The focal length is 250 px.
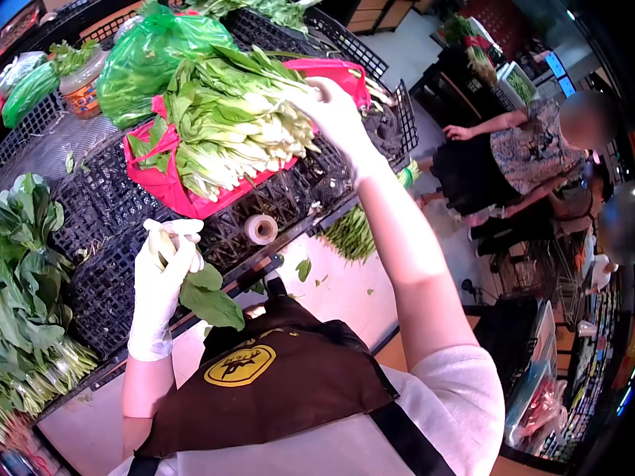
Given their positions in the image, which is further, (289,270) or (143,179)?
(289,270)

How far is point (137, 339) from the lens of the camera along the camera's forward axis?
20.2 cm

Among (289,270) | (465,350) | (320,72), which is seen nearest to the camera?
(465,350)

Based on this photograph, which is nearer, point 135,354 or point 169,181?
point 135,354

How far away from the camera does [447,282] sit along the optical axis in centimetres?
26.4

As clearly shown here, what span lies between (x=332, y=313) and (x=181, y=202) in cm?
111.6

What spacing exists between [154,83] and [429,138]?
87.85 inches

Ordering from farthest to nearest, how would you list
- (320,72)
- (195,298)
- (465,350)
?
(320,72), (195,298), (465,350)

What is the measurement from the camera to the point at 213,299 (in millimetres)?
289

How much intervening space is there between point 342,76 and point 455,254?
6.013 ft

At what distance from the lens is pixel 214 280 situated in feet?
0.904

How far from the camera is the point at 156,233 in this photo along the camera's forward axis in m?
0.175

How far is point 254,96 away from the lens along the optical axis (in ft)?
1.049

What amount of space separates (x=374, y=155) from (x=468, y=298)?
1895 millimetres

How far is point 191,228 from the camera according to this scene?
23.1 centimetres

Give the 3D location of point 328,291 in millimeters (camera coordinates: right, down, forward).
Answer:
(65, 305, 1367)

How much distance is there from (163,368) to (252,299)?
1029 millimetres

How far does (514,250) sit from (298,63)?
264.3 cm

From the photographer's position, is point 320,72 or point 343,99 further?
point 320,72

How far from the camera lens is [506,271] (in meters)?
2.024

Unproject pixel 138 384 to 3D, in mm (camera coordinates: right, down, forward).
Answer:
(-217, 186, 202)

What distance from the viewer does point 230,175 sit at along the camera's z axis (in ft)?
1.262

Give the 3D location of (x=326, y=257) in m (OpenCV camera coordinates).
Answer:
(0.051, 0.114, 1.408)
